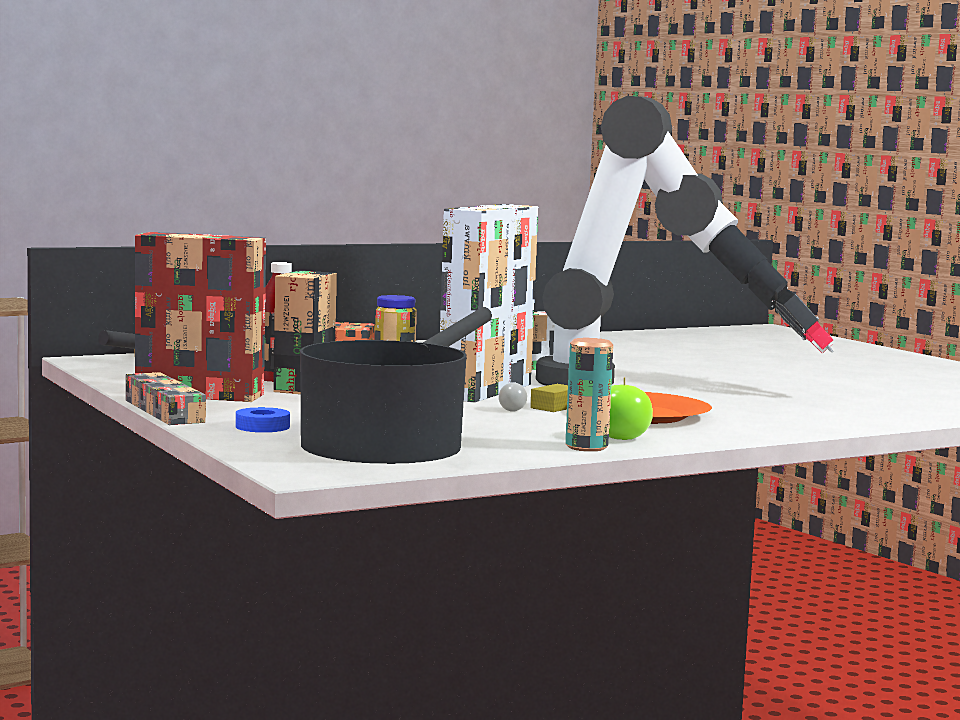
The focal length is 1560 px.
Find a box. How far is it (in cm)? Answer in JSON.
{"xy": [549, 398], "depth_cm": 214.8}
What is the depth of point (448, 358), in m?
1.934
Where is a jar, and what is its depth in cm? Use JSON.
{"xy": [395, 318], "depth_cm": 249.2}
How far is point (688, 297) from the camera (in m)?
3.104
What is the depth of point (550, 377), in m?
2.344
